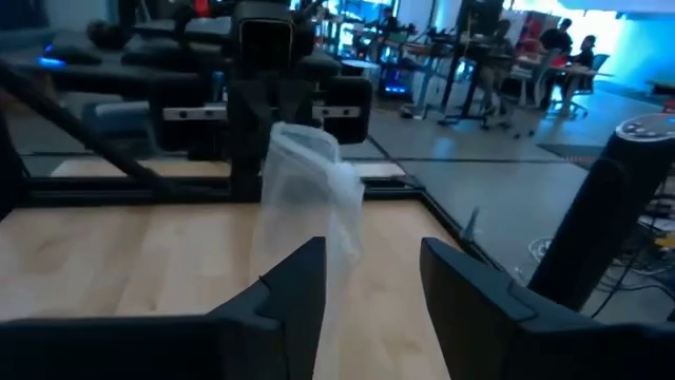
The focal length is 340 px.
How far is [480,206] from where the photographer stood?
2.56 metres

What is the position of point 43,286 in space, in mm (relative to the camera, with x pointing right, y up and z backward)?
(-366, -117, -418)

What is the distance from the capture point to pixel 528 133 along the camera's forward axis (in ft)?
14.37

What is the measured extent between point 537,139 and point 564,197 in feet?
5.14

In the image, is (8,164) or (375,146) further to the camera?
(375,146)

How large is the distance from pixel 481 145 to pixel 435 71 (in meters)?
1.43

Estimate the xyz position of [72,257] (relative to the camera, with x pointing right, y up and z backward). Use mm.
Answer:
(-369, -90, -467)

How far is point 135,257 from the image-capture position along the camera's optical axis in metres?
0.48

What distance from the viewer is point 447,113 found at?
4760mm

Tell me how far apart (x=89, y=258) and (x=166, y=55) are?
64.5 centimetres

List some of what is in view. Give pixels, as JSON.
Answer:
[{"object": "bag", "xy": [305, 179]}]

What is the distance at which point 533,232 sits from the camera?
2.30 metres

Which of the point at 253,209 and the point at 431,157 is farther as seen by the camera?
the point at 431,157

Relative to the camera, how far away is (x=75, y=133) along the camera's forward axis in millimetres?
520

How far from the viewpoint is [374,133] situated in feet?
12.47

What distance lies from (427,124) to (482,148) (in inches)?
33.72

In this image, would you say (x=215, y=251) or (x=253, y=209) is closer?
(x=215, y=251)

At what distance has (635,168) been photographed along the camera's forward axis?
2.489 feet
